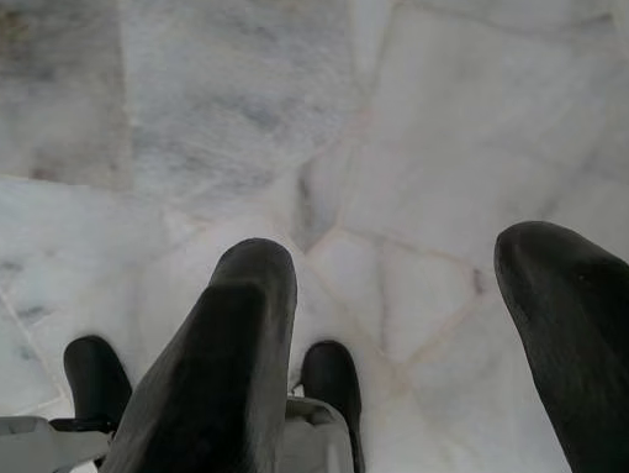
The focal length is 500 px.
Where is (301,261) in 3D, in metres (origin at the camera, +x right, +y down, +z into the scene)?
(-0.016, 0.034, 0.662)

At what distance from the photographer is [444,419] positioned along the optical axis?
0.63 m

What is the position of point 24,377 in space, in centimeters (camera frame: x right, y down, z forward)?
(-39.4, 19.2, 69.7)

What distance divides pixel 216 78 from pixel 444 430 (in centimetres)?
55.6

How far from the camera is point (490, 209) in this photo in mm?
641

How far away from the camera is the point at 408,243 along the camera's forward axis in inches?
25.56

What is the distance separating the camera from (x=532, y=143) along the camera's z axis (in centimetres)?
64.1

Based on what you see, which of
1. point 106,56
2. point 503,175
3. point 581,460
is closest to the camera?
point 581,460

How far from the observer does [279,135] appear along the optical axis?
2.209 feet

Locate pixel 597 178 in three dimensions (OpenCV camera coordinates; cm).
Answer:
(37.2, -7.6, 63.1)

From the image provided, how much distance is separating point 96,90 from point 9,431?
17.94 inches

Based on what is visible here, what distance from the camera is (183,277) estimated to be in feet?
2.23

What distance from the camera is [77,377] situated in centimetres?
65.9

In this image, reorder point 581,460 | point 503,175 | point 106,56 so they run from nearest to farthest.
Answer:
point 581,460, point 503,175, point 106,56

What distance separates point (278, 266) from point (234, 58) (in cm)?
65.1

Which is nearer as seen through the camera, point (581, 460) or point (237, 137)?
point (581, 460)

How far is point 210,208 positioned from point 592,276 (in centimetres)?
63.5

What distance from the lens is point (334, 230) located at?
66.0cm

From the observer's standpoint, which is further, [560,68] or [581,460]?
[560,68]

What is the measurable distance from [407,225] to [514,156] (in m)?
0.17

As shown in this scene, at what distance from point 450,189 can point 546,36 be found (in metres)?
0.24

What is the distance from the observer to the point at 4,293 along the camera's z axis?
0.71 metres

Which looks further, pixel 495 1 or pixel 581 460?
pixel 495 1
